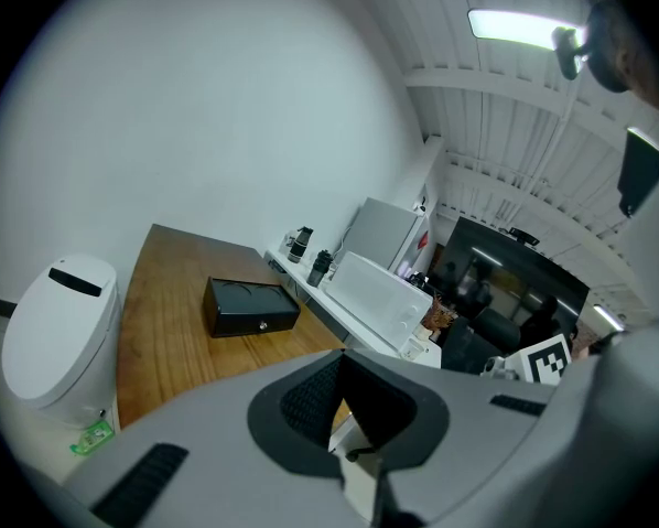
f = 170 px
Who's closer to the camera, the spot at pixel x=338, y=359 or the spot at pixel x=308, y=228?
the spot at pixel x=338, y=359
I want to know how far the spot at pixel x=236, y=232 is from the camera.
35.9 inches
From this vantage point, how far off is the spot at pixel x=323, y=168?
42.3 inches
how far away is the spot at pixel x=441, y=258 from the camera in this shot
45.4 inches
I'd like the distance from the camera to the spot at pixel x=280, y=241.
45.4 inches
How far from the camera would you say the spot at pixel x=473, y=256 is?
39.5 inches
